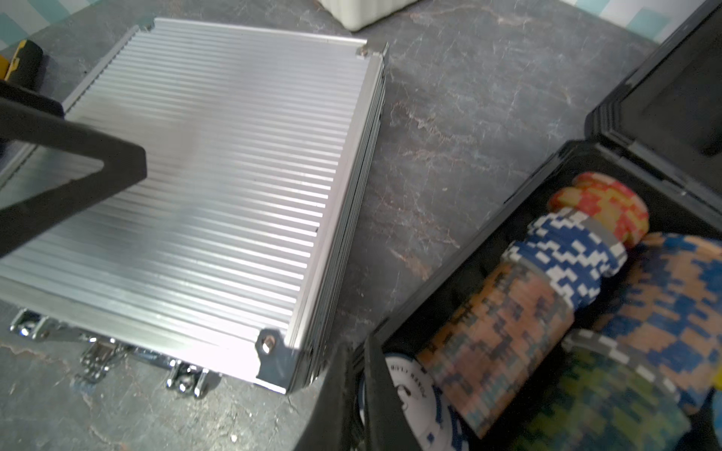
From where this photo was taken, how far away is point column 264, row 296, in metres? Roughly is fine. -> About 0.12 metres
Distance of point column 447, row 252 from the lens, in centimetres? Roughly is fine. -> About 19 centimetres
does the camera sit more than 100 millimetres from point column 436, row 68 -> Yep
